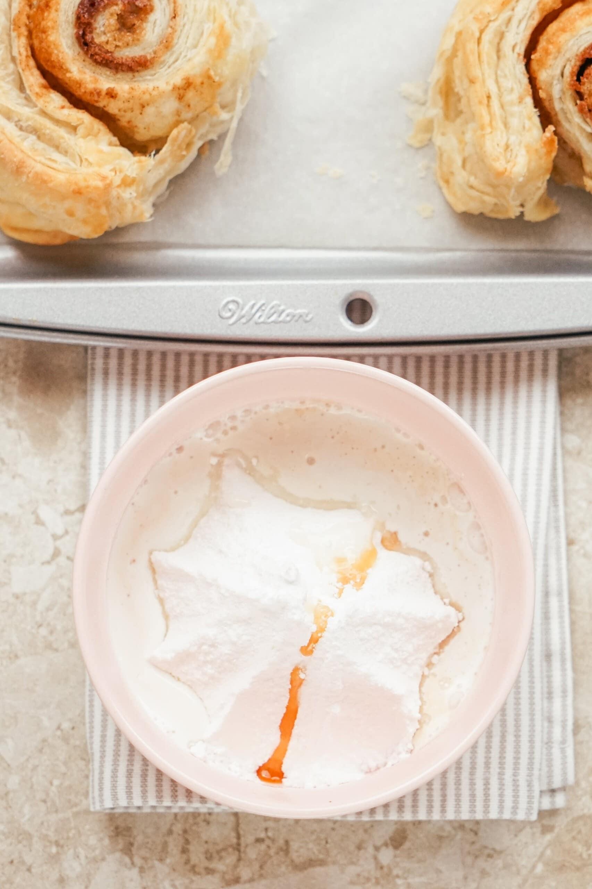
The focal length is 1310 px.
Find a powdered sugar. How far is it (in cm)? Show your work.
Location: (270, 625)
Edge pixels: (206, 513), (393, 761)
Size in the image = √((393 − 206)² + (761 − 513)²) = 311 px
Physical size ≈ 9.5 cm
Distance from the camera = focal length × physical size / size in the image = 1310 × 9.5 / 311 = 40.0 cm
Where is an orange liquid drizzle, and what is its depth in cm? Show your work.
Location: (299, 674)
Edge pixels: (262, 780), (372, 546)
Size in the image = √((372 − 262)² + (780 − 546)²) = 259 px
Physical size ≈ 7.9 cm
Distance from the camera = focal length × physical size / size in the image = 1310 × 7.9 / 259 = 40.0 cm
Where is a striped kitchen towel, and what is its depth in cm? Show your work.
Location: (534, 475)
Edge pixels: (90, 350), (570, 720)
Size in the image = √((570 − 90)² + (720 − 350)²) = 606 px
Physical size ≈ 20.0 cm
Distance from the camera = focal length × physical size / size in the image = 1310 × 20.0 / 606 = 43.2 cm
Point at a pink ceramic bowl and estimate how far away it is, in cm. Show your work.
Location: (394, 411)
Edge pixels: (81, 635), (522, 517)
Size in the image = √((522 − 81)² + (635 − 517)²) = 457 px
Physical size ≈ 13.8 cm
Distance from the camera = focal length × physical size / size in the image = 1310 × 13.8 / 457 = 39.6 cm
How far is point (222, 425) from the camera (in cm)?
41.3
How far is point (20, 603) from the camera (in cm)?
44.2
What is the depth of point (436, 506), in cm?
41.3
